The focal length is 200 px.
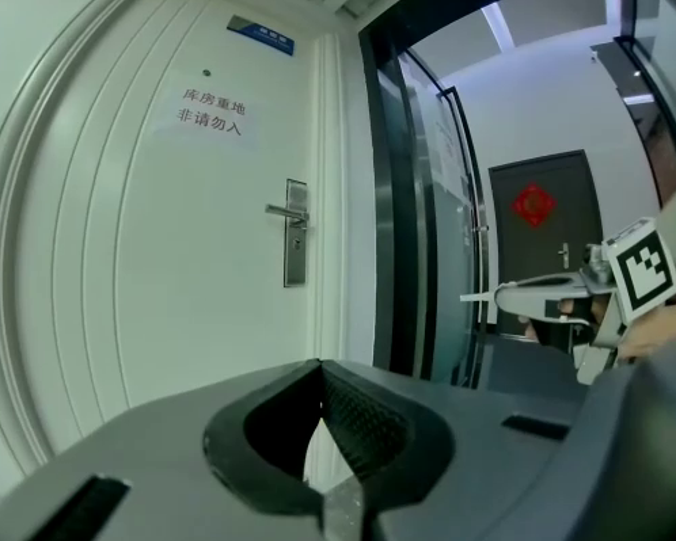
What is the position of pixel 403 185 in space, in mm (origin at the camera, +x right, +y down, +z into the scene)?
(283, -358, 808)

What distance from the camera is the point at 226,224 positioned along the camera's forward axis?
0.479 m

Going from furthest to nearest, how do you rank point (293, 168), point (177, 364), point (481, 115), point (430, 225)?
point (481, 115), point (430, 225), point (293, 168), point (177, 364)

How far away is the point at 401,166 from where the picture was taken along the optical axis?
0.813 m

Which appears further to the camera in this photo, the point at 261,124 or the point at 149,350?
the point at 261,124

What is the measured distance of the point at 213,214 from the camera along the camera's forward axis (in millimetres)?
456

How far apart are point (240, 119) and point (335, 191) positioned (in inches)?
15.29

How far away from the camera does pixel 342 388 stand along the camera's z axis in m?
0.087

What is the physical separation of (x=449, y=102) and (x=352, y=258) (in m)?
1.842

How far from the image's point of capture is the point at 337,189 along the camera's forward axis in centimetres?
67.5

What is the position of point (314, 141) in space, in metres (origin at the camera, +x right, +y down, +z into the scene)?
(-0.081, -0.466, 0.654)

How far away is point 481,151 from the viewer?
10.505ft

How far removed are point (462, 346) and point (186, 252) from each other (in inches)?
57.61

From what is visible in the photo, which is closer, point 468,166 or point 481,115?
point 468,166

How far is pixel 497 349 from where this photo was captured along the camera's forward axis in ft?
8.511

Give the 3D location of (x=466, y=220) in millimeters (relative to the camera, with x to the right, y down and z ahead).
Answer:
(833, -312, 1195)

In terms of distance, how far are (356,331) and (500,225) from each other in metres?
3.849

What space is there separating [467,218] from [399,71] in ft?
3.230

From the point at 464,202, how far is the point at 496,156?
3273 mm

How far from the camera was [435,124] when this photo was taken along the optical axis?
0.991 metres

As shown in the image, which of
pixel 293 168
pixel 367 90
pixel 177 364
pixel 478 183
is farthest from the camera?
pixel 478 183

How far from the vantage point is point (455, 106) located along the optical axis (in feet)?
4.437
